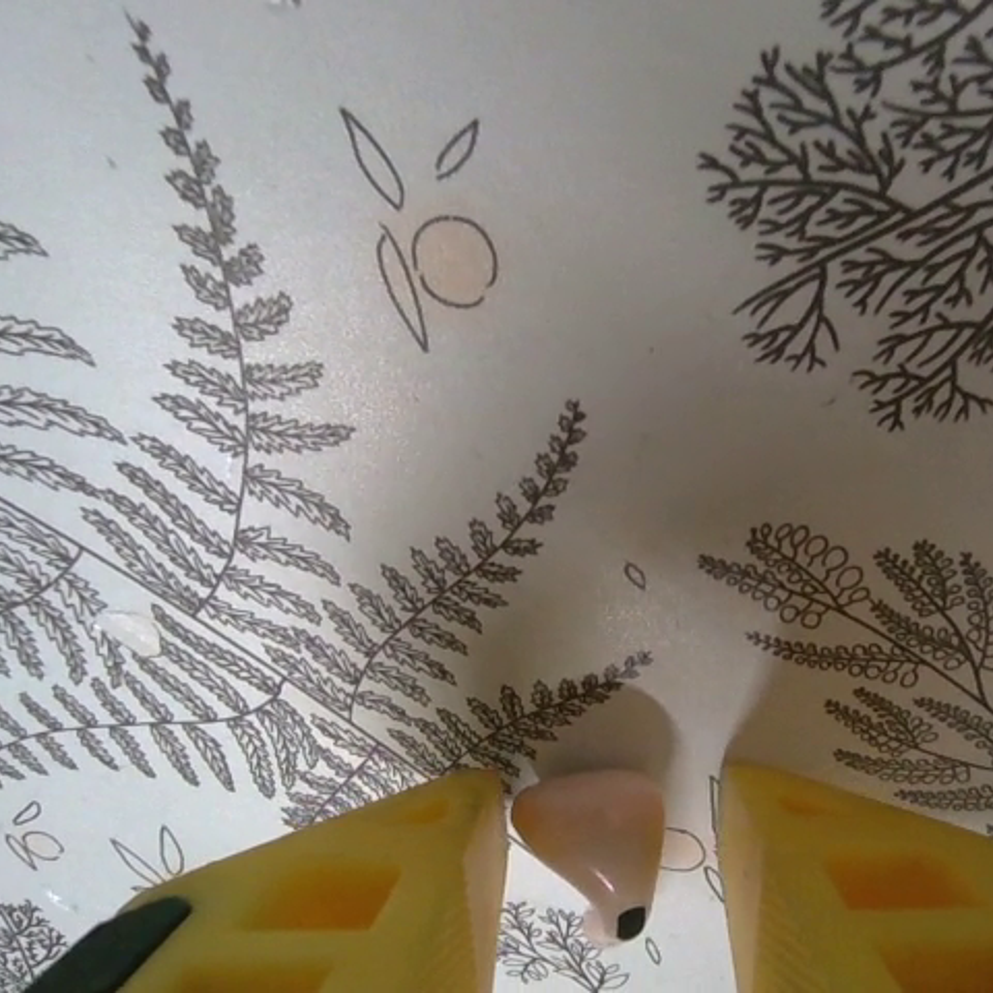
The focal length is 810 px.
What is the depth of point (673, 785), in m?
0.093
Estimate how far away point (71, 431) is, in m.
0.077
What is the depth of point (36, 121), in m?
0.063
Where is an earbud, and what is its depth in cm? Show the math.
Location: (592, 824)
Edge pixels: (563, 776), (653, 900)
Size in the image = √((653 - 563)² + (900 - 776)²) = 153 px
Physical size ≈ 1.8 cm
Depth = focal length · physical size / size in the image = 810 · 1.8 / 153 = 9.5 cm
